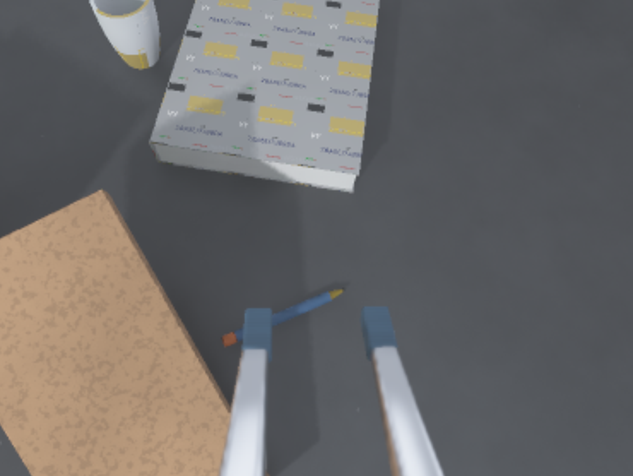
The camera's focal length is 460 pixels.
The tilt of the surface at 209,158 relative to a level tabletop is 90 degrees.
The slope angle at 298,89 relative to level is 0 degrees.
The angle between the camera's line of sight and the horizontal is 68 degrees.
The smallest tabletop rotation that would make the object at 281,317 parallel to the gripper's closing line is 23 degrees.
